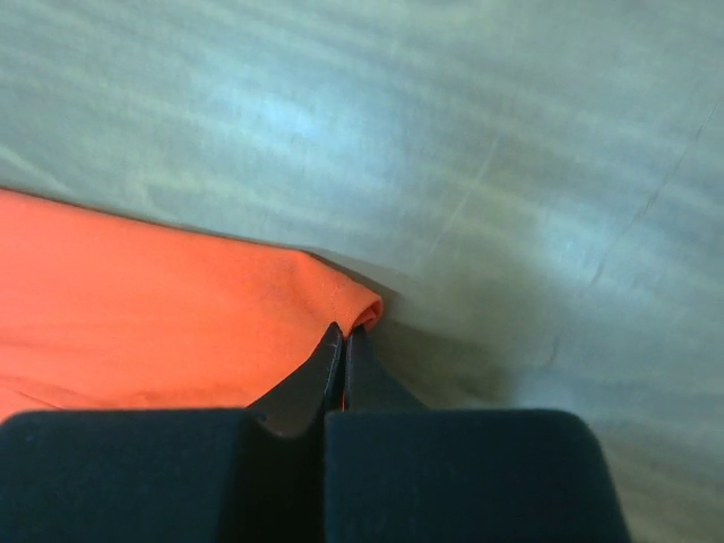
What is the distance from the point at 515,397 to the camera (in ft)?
0.476

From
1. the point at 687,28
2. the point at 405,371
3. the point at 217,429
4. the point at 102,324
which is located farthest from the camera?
the point at 102,324

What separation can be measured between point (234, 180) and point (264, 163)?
0.043ft

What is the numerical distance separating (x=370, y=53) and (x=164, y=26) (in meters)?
0.077

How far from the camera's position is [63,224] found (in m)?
0.176

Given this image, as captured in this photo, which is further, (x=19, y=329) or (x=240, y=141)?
(x=19, y=329)

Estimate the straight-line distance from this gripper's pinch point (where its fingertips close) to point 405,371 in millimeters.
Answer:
25

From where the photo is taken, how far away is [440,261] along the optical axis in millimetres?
144

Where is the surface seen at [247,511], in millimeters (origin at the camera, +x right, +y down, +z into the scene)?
(-11, 22, 40)

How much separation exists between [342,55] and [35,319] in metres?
0.166

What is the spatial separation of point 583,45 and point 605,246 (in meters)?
0.057

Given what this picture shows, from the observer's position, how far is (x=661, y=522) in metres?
0.139

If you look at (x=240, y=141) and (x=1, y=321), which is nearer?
(x=240, y=141)

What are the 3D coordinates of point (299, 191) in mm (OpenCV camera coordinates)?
(-23, -28, 152)

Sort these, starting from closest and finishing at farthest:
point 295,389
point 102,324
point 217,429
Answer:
point 217,429
point 295,389
point 102,324

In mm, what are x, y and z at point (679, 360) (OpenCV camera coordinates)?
(93, 26, 130)

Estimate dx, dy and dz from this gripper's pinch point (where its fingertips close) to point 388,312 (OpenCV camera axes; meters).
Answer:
(0.014, -0.006, 0.002)

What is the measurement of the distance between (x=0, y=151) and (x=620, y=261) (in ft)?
0.787

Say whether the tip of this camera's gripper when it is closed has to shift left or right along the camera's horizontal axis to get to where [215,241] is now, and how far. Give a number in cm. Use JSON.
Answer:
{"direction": "left", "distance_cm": 4.9}

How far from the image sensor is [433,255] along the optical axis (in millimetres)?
144

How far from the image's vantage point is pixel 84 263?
0.175 m

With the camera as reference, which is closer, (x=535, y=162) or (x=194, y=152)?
(x=535, y=162)

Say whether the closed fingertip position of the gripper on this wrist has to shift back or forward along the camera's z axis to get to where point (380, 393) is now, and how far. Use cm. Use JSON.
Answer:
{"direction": "back", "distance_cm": 6.1}

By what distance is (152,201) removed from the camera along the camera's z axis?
169 millimetres

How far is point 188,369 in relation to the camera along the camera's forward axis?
0.172 m

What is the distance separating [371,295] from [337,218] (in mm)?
29

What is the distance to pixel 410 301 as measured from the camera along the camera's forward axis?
0.149 metres
